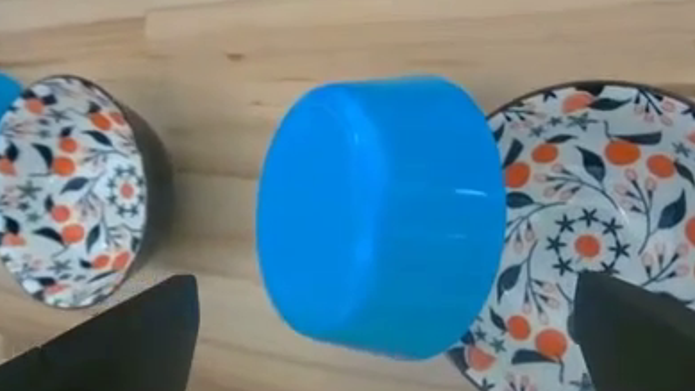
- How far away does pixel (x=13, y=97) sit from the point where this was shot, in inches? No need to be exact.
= 15
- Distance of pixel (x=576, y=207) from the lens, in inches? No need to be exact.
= 9
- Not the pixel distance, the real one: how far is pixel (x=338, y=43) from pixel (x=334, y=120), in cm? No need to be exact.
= 9
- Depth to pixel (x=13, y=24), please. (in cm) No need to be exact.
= 39
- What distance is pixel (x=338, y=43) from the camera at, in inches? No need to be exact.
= 11
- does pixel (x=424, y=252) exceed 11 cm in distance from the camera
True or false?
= true
